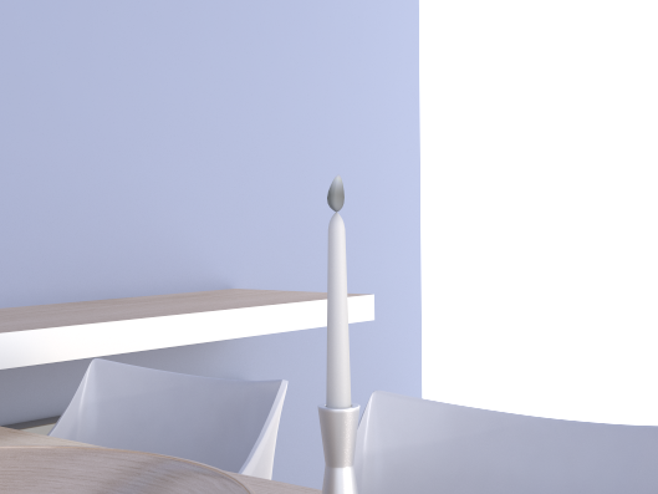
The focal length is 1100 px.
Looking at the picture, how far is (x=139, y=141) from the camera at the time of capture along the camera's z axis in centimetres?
267

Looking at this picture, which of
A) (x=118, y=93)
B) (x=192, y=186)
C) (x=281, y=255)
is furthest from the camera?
(x=281, y=255)

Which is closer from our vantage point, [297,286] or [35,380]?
[35,380]

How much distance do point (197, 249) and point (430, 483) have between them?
149cm

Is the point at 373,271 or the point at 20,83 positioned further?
the point at 373,271

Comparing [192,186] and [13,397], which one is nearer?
[13,397]

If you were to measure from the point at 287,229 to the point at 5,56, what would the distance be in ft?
3.32

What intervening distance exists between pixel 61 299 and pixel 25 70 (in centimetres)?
52

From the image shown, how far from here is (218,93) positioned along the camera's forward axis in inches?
114

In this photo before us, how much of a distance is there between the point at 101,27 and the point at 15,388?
864 millimetres

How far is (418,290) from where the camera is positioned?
11.9 feet

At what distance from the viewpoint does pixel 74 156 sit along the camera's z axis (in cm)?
252

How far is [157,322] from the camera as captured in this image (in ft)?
6.90

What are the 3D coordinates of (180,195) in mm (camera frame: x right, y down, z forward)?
(-375, -129, 2783)

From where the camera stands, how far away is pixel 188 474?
99 centimetres

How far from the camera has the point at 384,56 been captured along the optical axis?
11.4 feet

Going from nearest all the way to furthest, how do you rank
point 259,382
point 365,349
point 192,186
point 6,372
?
1. point 259,382
2. point 6,372
3. point 192,186
4. point 365,349

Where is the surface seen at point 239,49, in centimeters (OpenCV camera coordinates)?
(-24, -53, 295)

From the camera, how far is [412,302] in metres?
3.59

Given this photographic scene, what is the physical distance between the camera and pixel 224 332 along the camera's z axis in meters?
2.25

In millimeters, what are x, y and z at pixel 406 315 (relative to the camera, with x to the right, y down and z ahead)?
(246, 220, 3563)

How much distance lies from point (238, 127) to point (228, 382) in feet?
4.36

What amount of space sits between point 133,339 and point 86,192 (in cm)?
61
